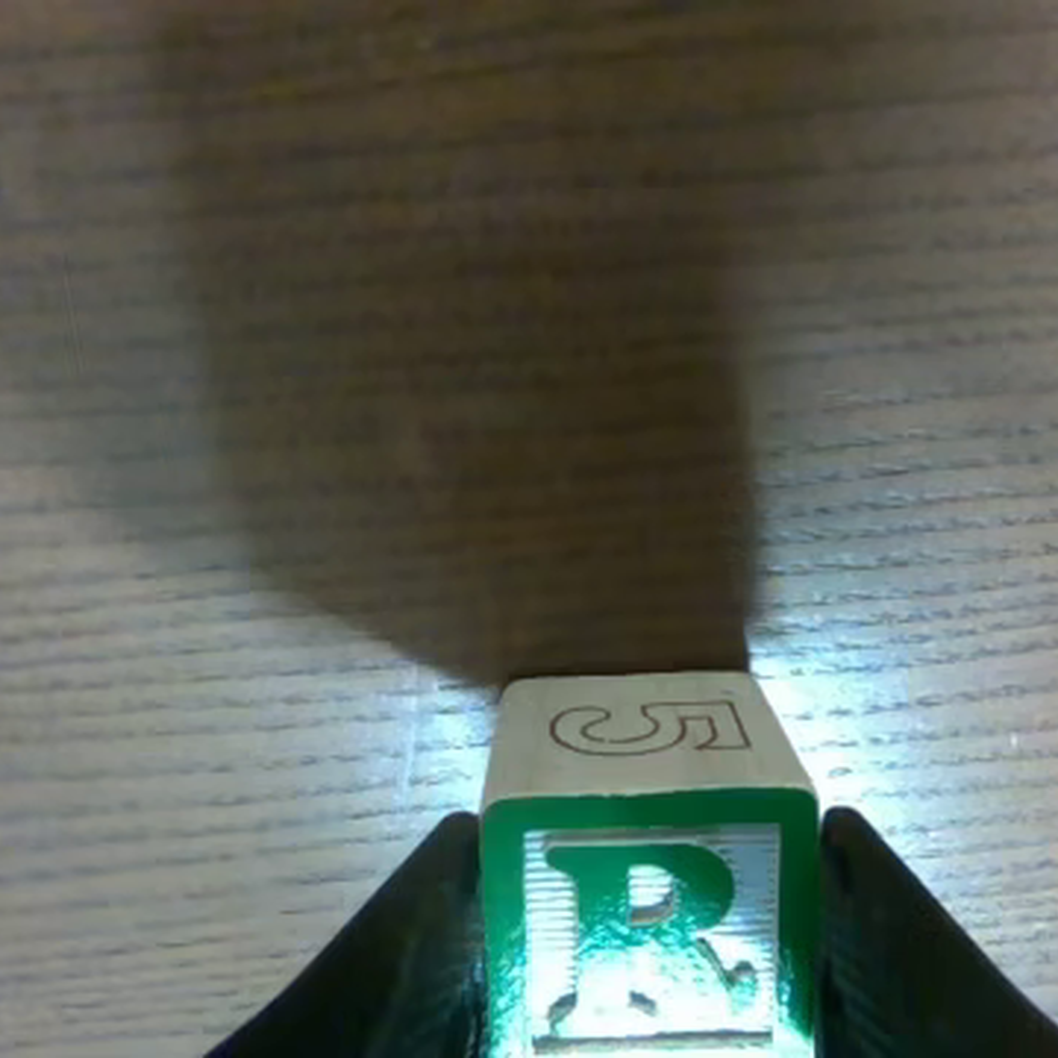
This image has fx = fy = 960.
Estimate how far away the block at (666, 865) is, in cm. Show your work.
True size ≈ 2.9 cm
Edge pixels: (483, 865), (815, 865)
Apparent size = 815 - 483 = 332 px
Depth = focal length × true size / apparent size = 960 × 2.9 / 332 = 8.4 cm
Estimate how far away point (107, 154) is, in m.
0.09
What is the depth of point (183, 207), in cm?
9.1
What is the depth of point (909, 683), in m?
0.12
